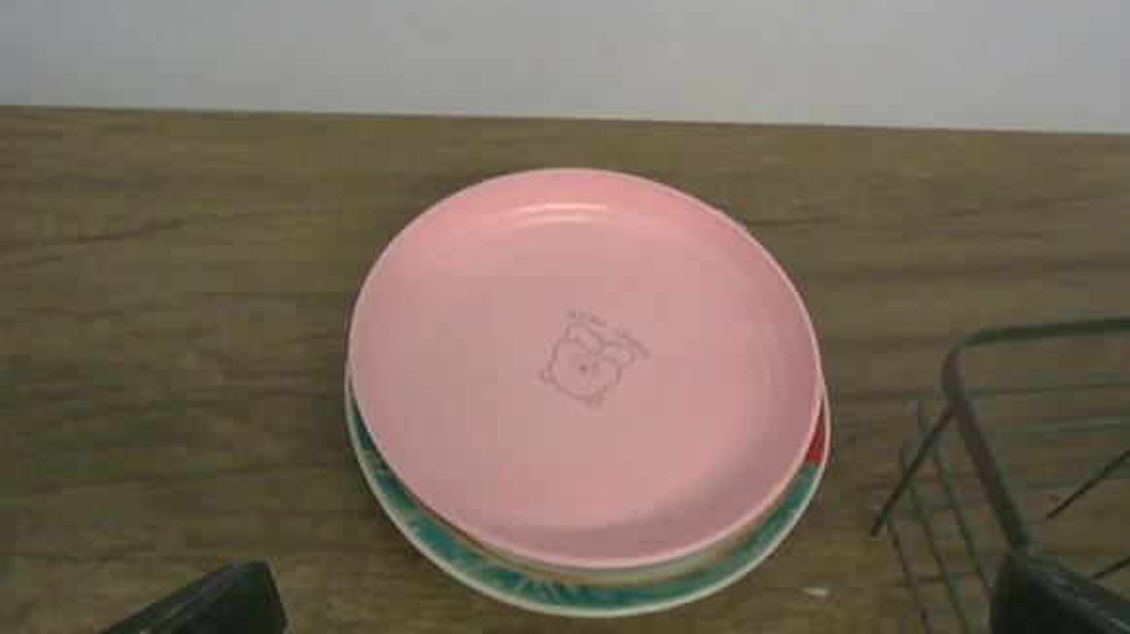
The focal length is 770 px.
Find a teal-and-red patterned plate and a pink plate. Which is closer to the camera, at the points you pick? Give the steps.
Teal-and-red patterned plate: at (582, 580), depth ≈ 27.8 cm
Pink plate: at (582, 364), depth ≈ 34.2 cm
Depths: 27.8 < 34.2
Closer: teal-and-red patterned plate
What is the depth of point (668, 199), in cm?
38.0
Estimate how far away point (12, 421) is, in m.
0.317
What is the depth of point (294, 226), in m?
0.398
